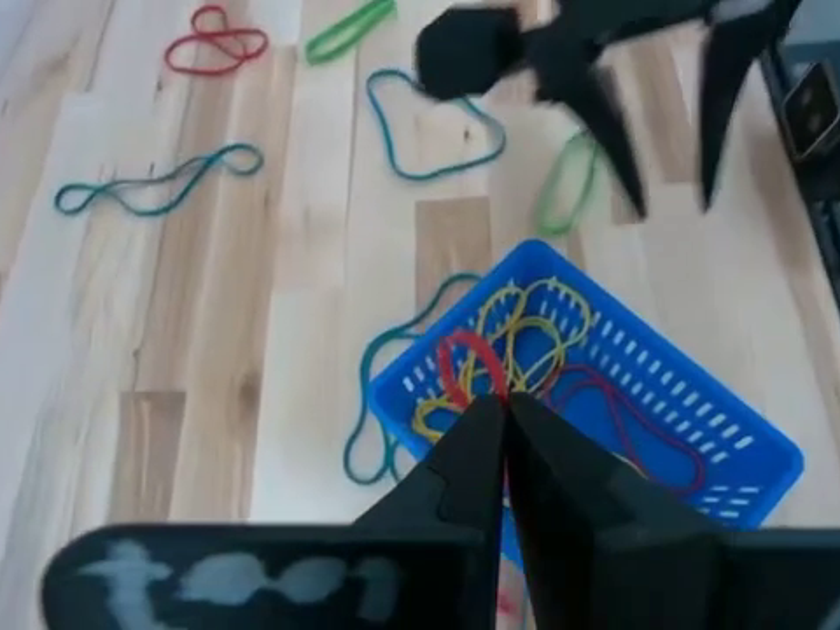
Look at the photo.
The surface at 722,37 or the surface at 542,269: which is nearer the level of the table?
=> surface at 542,269
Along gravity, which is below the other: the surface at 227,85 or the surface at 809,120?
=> surface at 227,85
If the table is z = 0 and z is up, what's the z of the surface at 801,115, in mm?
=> 25
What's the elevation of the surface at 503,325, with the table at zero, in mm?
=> 22
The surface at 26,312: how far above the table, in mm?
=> 0
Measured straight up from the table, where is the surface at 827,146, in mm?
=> 30
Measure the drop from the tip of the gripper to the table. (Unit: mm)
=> 189
